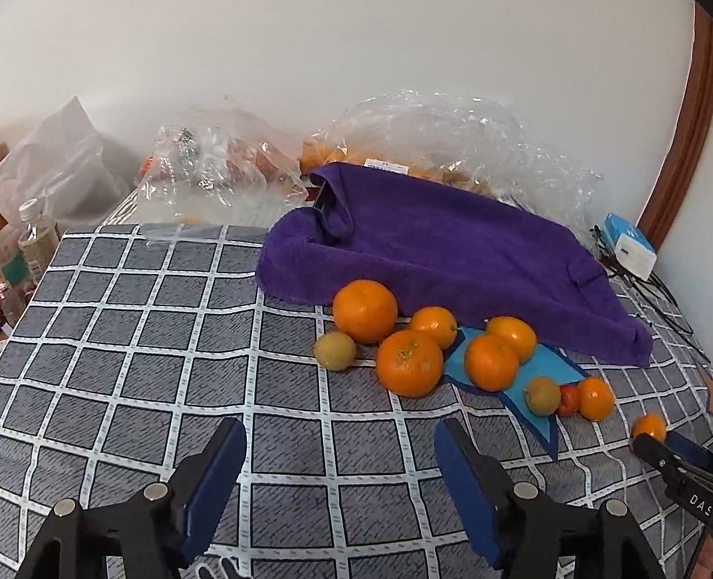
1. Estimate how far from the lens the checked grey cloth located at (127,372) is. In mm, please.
~167 mm
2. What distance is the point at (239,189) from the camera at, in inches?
~12.6 in
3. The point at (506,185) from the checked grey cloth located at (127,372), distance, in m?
~0.484 m
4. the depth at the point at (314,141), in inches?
~17.5 in
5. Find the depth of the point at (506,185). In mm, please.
~434 mm
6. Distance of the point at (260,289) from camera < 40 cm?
Yes
